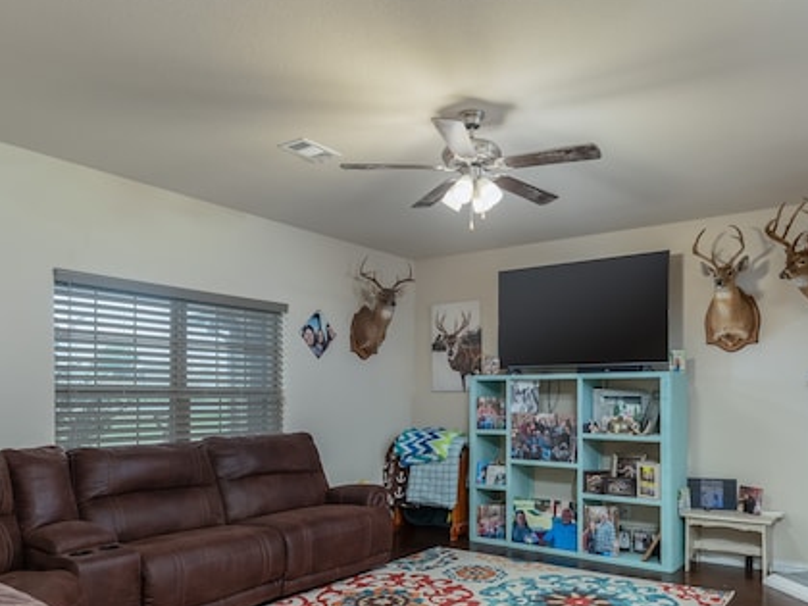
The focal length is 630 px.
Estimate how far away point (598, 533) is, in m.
4.785
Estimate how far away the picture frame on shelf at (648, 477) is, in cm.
456.6
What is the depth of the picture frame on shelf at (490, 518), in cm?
531.2
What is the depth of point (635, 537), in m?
4.789
